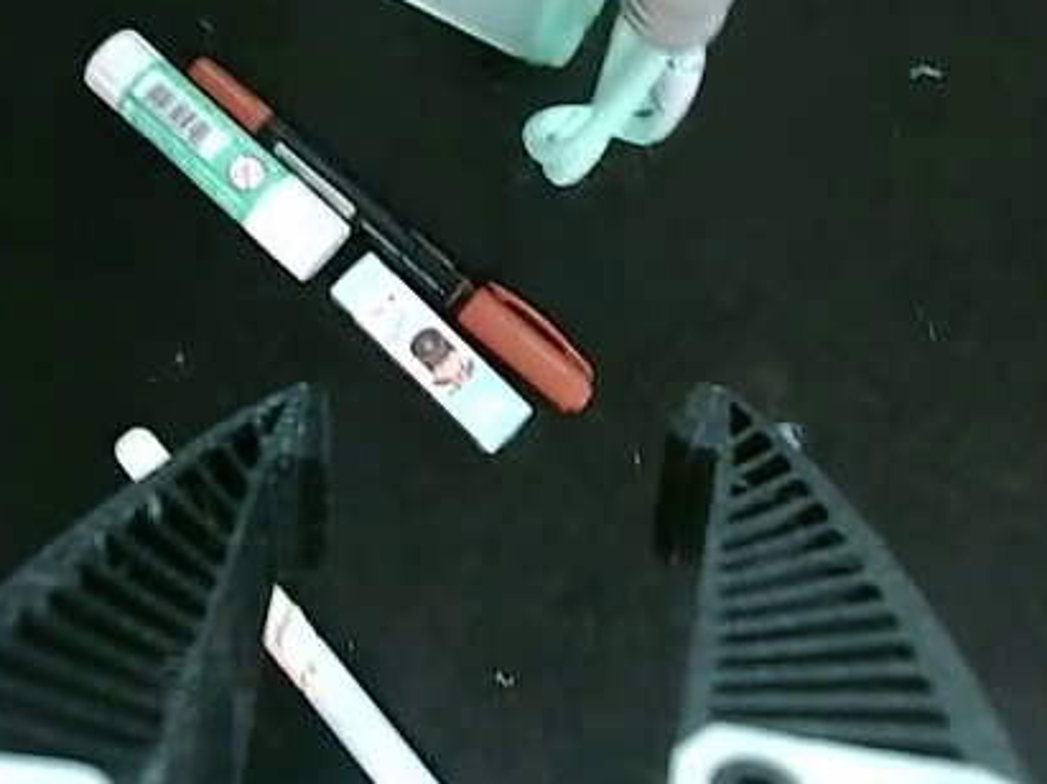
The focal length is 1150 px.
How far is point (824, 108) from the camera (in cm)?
34.8
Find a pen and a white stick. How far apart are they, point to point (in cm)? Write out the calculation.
Pen: pixel (490, 311), depth ≈ 32.7 cm
White stick: pixel (314, 668), depth ≈ 30.7 cm
Gap in the image plane ≈ 10.5 cm
Depth gap = 32.7 - 30.7 = 2.0 cm
Total distance = sqrt(gap in the image plane^2 + depth gap^2) = sqrt(10.5^2 + 2.0^2) = 10.7 cm
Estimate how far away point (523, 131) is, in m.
0.343
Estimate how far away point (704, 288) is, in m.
0.335
